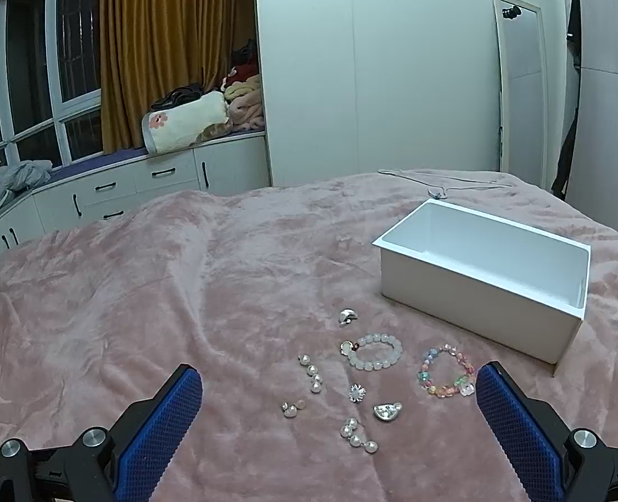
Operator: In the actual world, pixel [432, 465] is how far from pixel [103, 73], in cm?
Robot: 245.6
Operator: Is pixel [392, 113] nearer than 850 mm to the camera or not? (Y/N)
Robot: N
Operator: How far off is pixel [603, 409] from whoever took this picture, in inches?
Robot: 10.0
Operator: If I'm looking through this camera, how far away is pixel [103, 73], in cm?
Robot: 169.2
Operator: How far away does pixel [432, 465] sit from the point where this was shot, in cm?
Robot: 25.9
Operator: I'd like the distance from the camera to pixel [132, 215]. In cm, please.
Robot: 74.6
